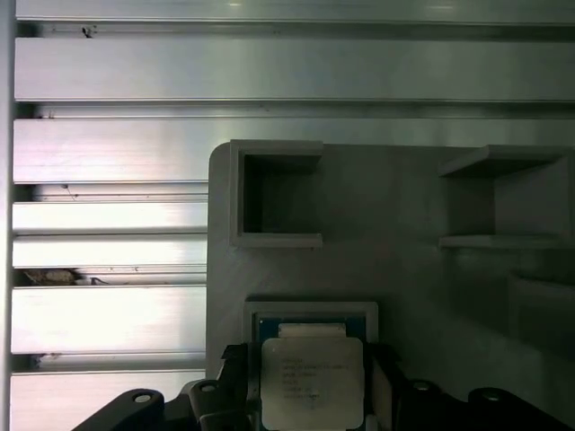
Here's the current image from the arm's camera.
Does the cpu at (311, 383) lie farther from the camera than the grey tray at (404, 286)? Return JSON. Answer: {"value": false}
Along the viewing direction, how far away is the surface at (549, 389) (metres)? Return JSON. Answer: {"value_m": 0.166}
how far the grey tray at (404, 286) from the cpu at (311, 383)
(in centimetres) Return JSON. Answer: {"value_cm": 6.1}
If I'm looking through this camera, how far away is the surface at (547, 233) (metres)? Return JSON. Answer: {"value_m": 0.135}
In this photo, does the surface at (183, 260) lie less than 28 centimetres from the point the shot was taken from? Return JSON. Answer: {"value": true}
